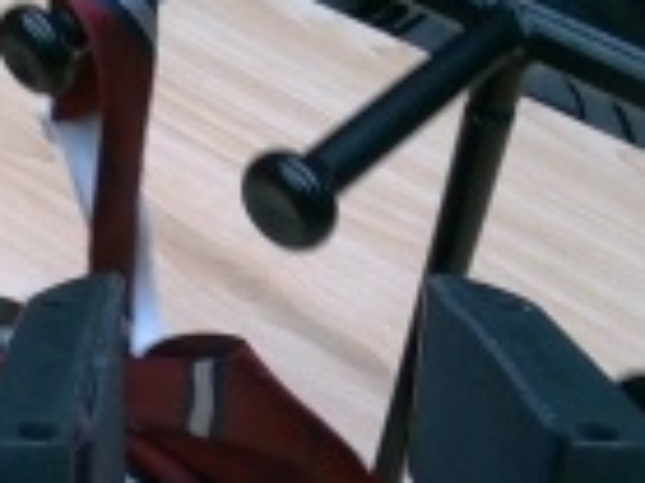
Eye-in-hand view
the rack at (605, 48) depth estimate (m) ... 0.142
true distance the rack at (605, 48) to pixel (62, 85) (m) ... 0.073
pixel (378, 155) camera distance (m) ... 0.124
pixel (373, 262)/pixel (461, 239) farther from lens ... pixel (373, 262)
